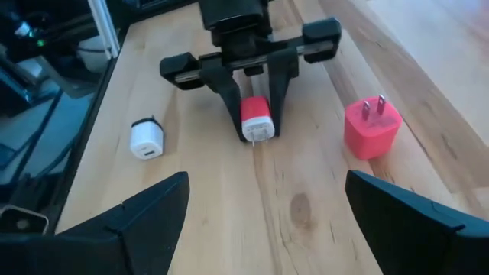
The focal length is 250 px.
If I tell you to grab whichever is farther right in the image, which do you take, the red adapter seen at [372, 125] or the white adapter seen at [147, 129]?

the red adapter

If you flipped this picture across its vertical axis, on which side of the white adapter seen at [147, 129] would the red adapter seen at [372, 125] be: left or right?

left

